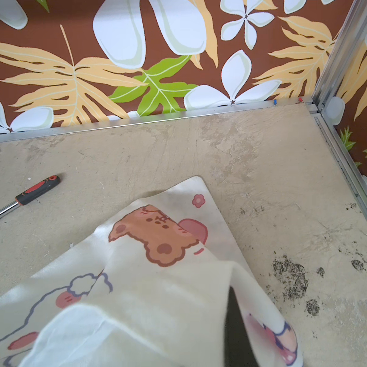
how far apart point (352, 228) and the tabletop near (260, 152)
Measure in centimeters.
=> 20.2
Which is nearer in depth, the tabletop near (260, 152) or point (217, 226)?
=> point (217, 226)
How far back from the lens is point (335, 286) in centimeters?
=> 26.6
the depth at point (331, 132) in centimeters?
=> 44.8
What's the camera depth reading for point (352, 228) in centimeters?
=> 29.8
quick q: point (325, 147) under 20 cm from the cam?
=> No
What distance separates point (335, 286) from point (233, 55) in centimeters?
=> 41.8
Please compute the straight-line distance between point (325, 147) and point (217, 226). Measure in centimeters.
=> 27.2
